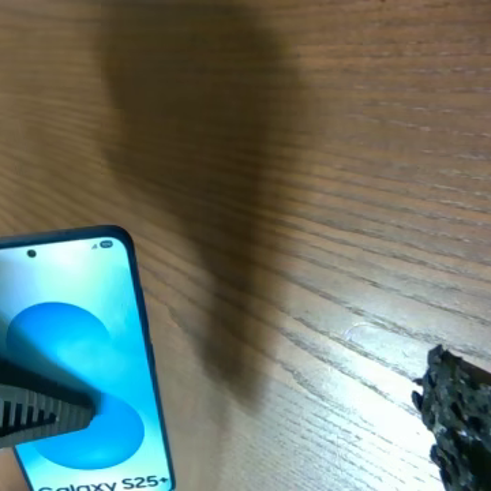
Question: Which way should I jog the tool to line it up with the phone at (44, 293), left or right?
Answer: left

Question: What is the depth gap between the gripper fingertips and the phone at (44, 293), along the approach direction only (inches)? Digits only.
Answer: 3.0

